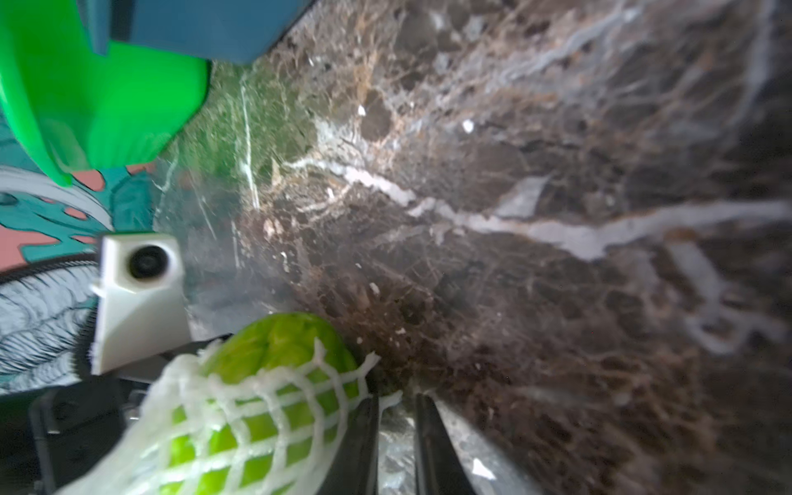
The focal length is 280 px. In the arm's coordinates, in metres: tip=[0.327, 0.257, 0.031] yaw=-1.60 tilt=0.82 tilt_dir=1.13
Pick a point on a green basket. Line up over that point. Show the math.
Green basket: at (95, 110)
Going straight down, the gripper lands at: (423, 391)
Error right in the picture ≈ -0.207 m
Error up in the picture ≈ 0.120 m
Picture right, in the arm's axes = (cos(yaw), sin(yaw)) = (cos(-1.60), sin(-1.60)) = (-0.029, -1.000)
Picture up, in the arm's axes = (-sin(yaw), cos(yaw)) = (1.000, -0.029)
Move = error right · picture right + error up · picture up = -0.207 · (-0.029, -1.000) + 0.120 · (1.000, -0.029) = (0.126, 0.204) m
New position = tip + move = (0.327, 0.257) + (0.126, 0.204) = (0.453, 0.461) m
Length of the move = √(0.126² + 0.204²) = 0.240 m
Lined up already (within 0.02 m)? 0.240 ≥ 0.02, so no
